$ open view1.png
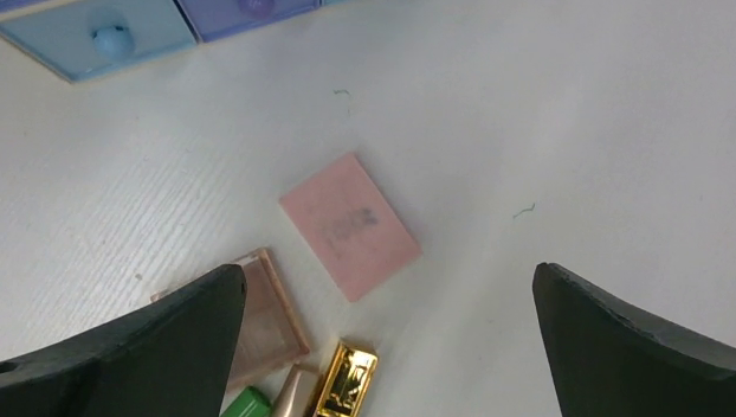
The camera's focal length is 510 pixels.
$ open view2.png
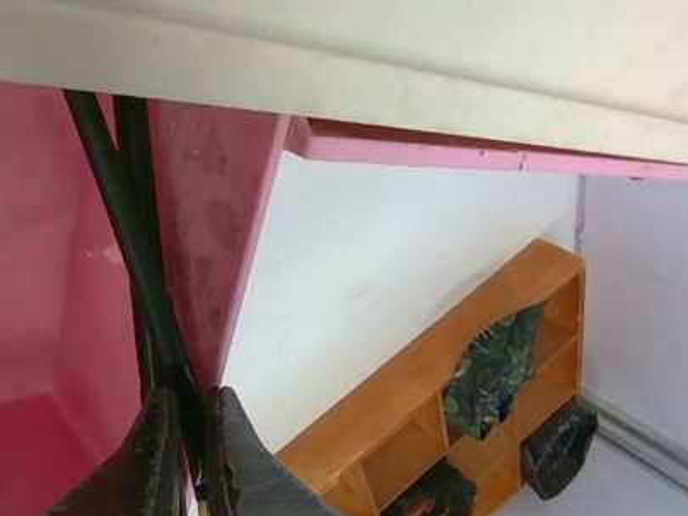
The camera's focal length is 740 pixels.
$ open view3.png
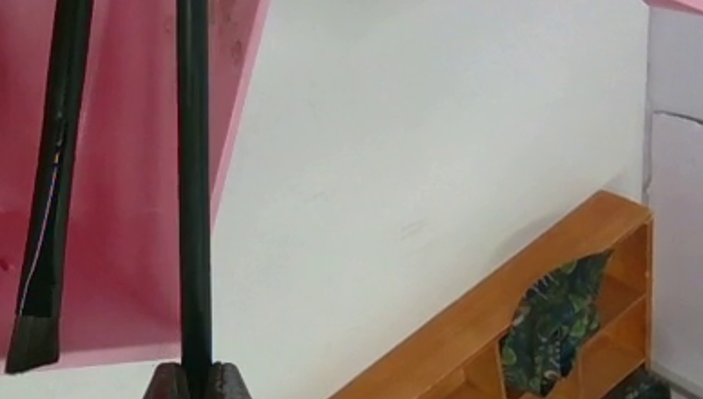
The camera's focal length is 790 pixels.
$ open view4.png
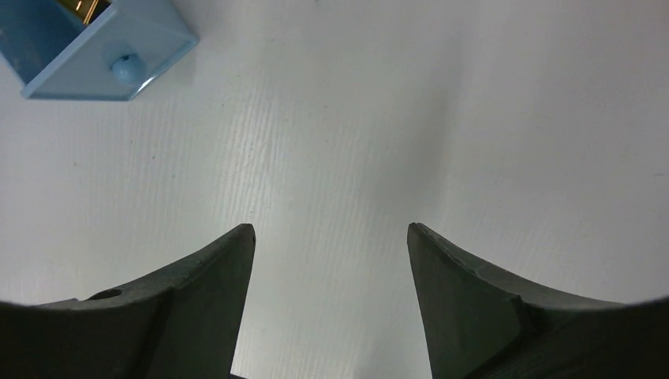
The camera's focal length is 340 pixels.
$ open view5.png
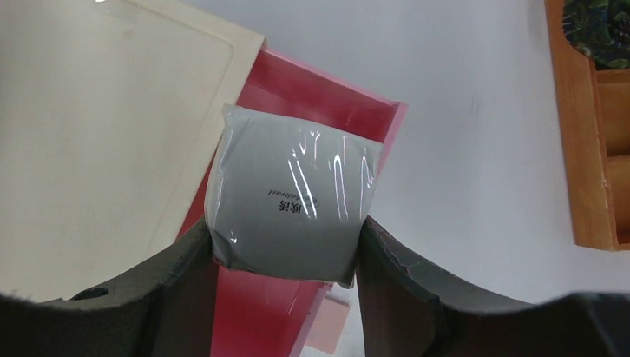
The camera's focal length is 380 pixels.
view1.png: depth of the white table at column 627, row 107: 330 mm
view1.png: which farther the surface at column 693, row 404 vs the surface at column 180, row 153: the surface at column 180, row 153
